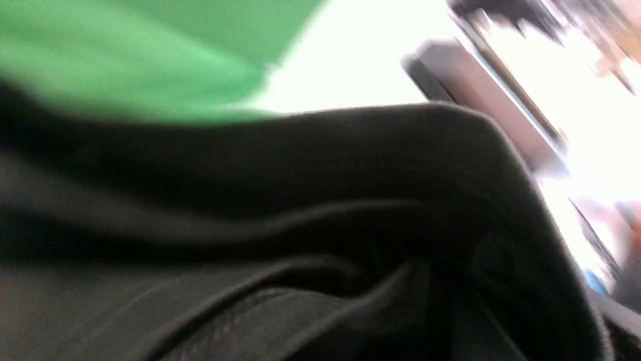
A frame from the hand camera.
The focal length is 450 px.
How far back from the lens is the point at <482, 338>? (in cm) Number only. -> 8.5
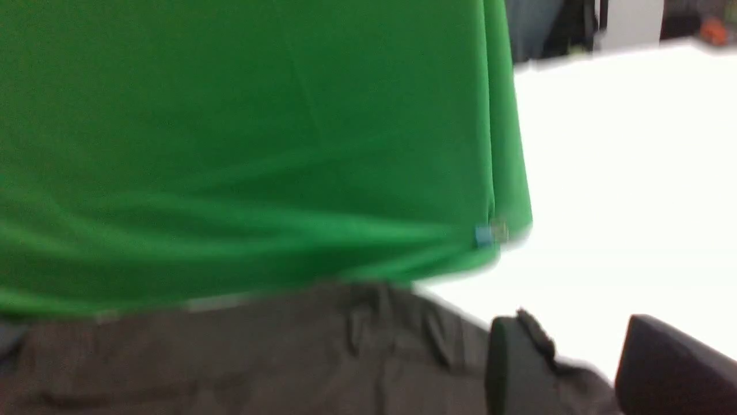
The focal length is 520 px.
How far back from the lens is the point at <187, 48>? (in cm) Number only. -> 53.2
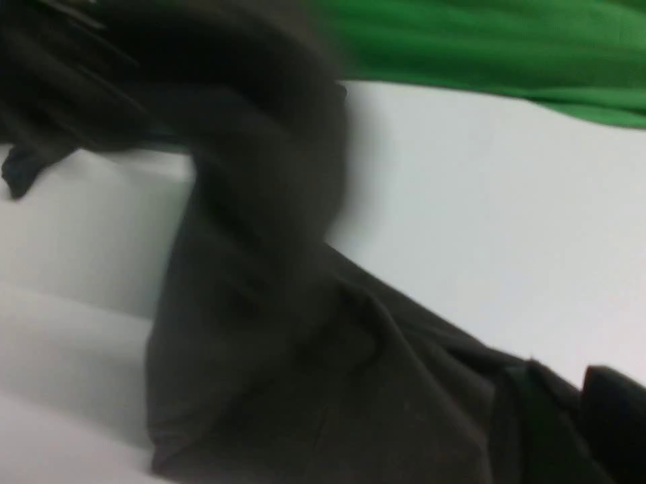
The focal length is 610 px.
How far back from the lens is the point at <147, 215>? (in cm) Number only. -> 55.6
